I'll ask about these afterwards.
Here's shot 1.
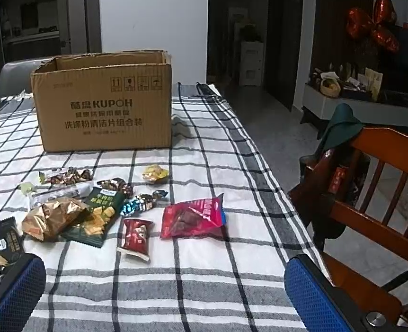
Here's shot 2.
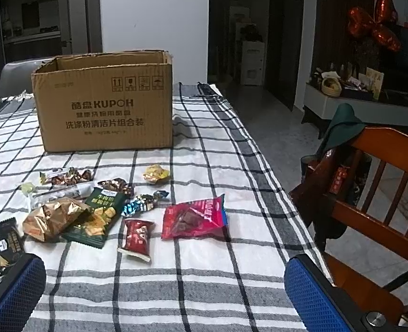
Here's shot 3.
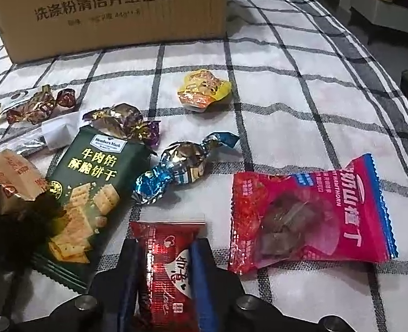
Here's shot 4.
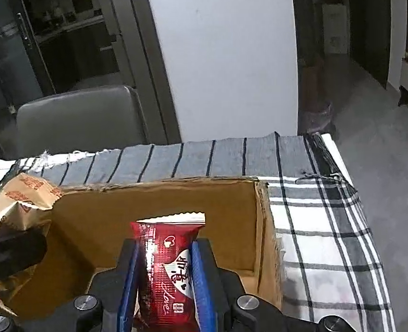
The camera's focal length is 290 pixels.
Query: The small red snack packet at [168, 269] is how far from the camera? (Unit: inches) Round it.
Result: 4 in
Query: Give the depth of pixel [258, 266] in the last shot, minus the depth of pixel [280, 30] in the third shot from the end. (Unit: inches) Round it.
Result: -113 in
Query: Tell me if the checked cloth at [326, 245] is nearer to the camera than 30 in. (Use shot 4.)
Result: yep
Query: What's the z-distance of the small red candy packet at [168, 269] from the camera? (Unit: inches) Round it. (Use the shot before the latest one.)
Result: 4 in
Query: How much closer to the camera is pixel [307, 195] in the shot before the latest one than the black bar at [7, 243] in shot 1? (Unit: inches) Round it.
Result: 6 in
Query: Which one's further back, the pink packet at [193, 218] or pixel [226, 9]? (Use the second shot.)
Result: pixel [226, 9]
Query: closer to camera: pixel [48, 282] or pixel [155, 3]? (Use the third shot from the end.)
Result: pixel [48, 282]
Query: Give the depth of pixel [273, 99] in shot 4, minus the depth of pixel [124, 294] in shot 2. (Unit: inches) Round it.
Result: 43 in
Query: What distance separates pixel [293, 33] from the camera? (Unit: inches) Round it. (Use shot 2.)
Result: 109 in
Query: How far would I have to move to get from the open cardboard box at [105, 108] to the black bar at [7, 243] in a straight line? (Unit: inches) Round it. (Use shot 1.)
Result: 10 in
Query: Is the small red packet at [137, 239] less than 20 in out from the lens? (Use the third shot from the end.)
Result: yep
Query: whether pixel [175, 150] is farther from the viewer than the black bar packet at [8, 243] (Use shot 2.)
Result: yep
